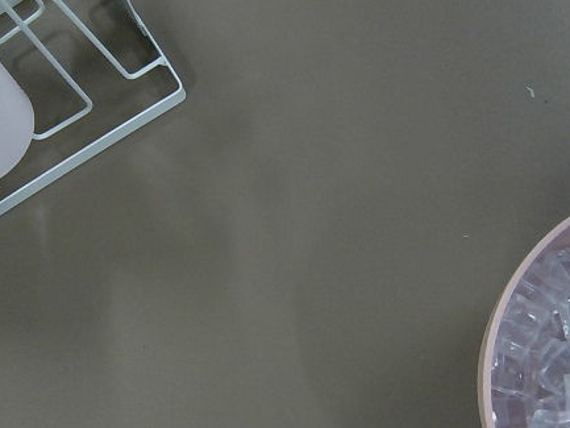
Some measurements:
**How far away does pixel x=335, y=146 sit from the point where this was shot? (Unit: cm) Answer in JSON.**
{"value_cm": 40.3}

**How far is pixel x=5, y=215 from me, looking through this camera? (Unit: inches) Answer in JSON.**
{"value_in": 15.7}

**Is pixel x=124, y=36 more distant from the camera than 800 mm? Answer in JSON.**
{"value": false}

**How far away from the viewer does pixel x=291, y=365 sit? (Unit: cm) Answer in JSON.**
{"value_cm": 37.2}

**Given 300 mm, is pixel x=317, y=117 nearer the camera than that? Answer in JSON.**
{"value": false}

